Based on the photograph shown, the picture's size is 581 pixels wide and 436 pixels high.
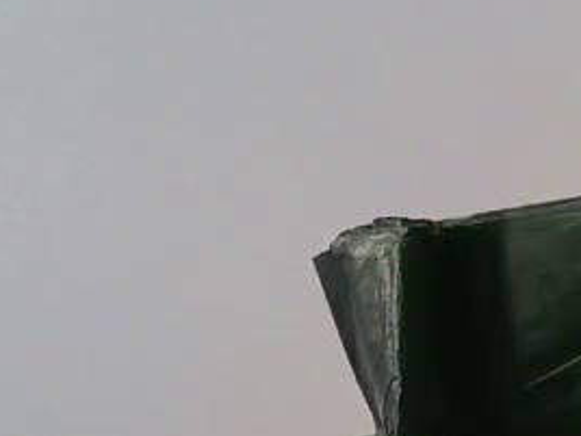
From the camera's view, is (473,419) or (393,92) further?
(393,92)

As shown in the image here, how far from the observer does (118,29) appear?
0.579 m

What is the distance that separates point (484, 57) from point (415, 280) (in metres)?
0.539

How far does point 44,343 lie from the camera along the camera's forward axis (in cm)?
60.2

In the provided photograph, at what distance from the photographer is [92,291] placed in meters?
0.603

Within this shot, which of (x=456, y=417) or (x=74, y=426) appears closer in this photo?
(x=456, y=417)

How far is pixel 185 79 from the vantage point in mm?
593

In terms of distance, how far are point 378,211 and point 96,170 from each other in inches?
7.75

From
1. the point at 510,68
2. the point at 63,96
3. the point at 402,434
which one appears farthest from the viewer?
the point at 510,68

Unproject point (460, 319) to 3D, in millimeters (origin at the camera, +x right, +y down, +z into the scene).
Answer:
(28, 17, 136)

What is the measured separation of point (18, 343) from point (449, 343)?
1.670 feet

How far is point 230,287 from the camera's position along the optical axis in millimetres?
624

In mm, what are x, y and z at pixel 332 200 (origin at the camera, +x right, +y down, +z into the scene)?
(32, -12, 630)

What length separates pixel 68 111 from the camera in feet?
1.908

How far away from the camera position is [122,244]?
0.603m

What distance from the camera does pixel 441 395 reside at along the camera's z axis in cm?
13.4

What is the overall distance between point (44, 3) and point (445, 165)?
0.946ft

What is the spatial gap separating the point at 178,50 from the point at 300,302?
0.193 meters

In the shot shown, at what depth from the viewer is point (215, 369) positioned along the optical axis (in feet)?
2.073

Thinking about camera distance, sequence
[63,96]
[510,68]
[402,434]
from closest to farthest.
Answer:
[402,434] → [63,96] → [510,68]

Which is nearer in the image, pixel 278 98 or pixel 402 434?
pixel 402 434

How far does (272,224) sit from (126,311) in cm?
11.6

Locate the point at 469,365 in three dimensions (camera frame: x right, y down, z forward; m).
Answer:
(0.029, 0.024, 0.136)
